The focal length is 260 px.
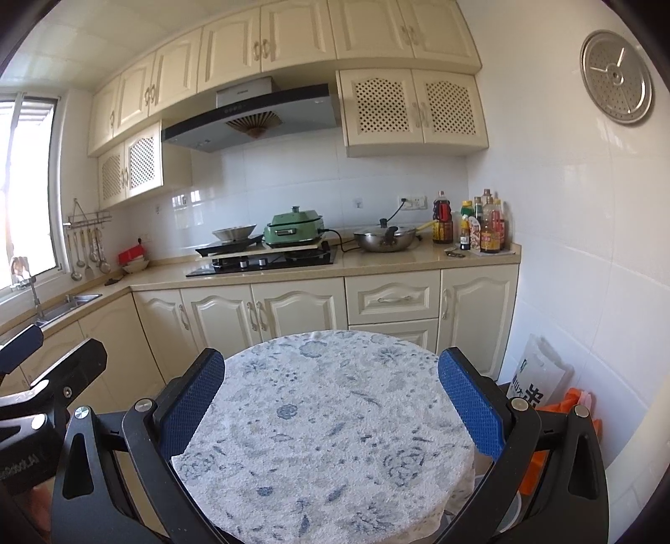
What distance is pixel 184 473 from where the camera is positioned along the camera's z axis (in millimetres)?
252

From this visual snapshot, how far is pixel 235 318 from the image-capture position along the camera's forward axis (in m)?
1.14

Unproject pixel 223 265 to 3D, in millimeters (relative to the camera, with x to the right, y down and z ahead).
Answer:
(-551, -51, 1285)

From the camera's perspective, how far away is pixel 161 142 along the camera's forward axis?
1186mm

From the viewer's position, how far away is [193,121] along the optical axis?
101.0cm

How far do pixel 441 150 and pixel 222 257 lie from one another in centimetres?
129.1

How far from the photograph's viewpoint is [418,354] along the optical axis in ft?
1.73

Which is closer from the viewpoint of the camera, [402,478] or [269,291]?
[402,478]

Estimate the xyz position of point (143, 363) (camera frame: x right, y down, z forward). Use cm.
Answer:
(-110.7, 52.9, 119.5)

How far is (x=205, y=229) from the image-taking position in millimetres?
1633

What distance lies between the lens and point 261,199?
1549mm

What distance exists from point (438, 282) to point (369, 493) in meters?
0.90

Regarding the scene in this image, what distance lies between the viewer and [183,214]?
5.315 ft

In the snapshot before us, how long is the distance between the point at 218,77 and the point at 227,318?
1272 mm

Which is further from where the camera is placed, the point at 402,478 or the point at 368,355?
the point at 368,355

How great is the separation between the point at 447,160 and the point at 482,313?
956mm

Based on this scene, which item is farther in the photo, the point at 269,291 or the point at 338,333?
the point at 269,291
